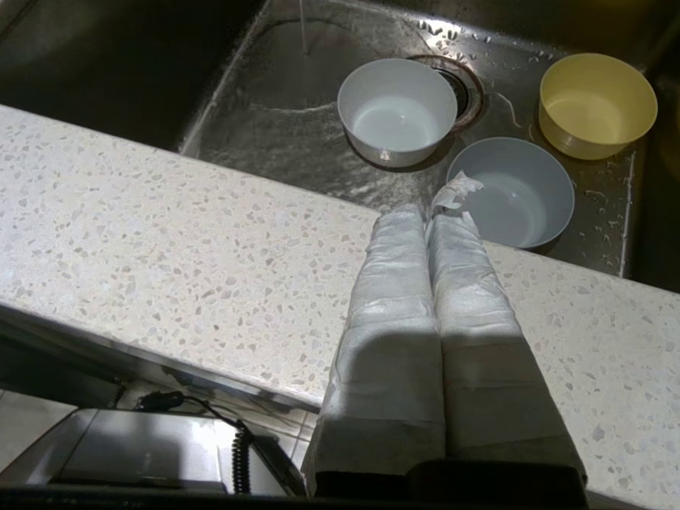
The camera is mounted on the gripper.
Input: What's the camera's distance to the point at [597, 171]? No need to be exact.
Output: 51 cm
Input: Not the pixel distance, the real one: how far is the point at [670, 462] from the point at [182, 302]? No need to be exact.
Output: 22 cm
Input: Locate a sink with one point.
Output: [112, 43]
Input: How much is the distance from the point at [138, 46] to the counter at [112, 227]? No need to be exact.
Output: 27 cm
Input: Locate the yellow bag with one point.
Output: no yellow bag in this image
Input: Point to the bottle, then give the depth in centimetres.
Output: no bottle in this image
